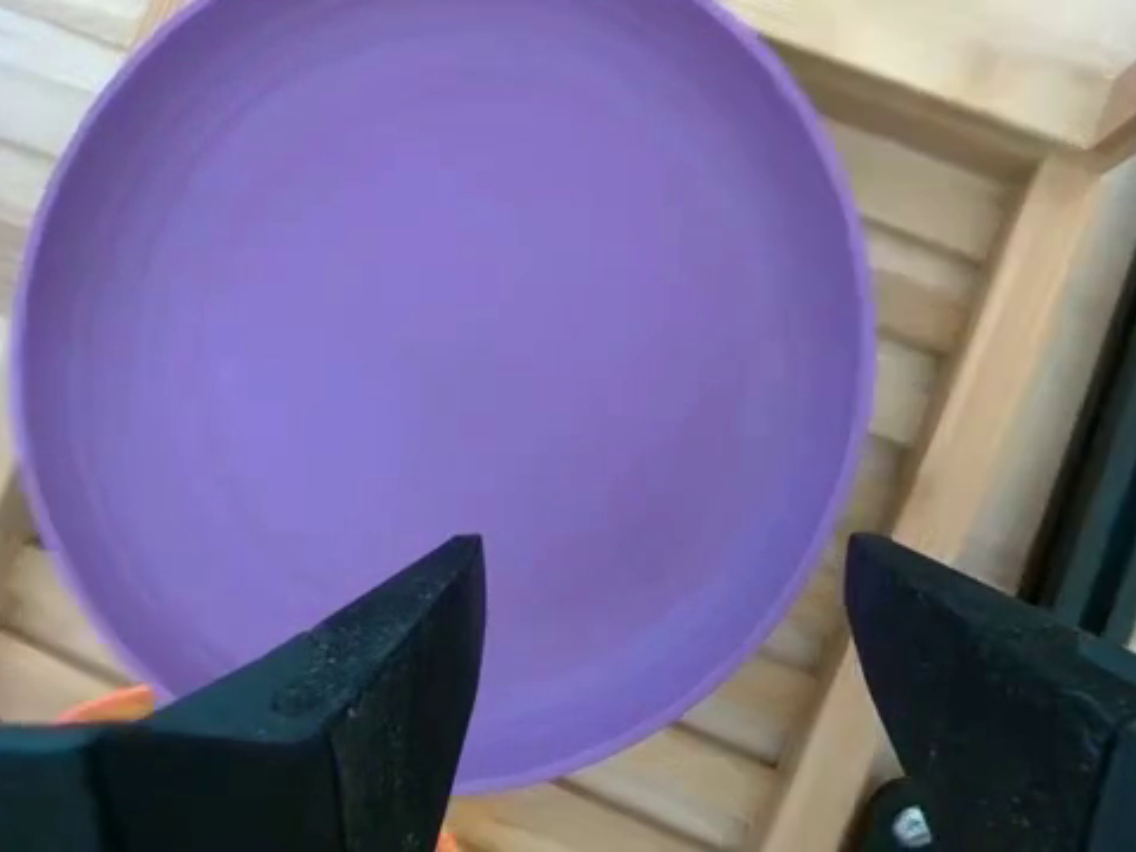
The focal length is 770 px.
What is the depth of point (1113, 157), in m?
0.184
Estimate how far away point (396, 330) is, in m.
0.199
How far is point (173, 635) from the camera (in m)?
0.178
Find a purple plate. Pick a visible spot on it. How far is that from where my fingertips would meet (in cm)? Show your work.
Where the fingertips would meet: at (678, 562), depth ~ 10.9 cm
Purple plate: at (443, 332), depth ~ 19.9 cm
Ahead = object depth - fingertip depth = 19.9 - 10.9 = 9.0 cm
Right of the fingertips ~ -5.2 cm
Down from the fingertips ~ -4.4 cm
Distance = sqrt(ahead**2 + right**2 + down**2) = sqrt(9.0**2 + (-5.2)**2 + (-4.4)**2) = 11.3 cm
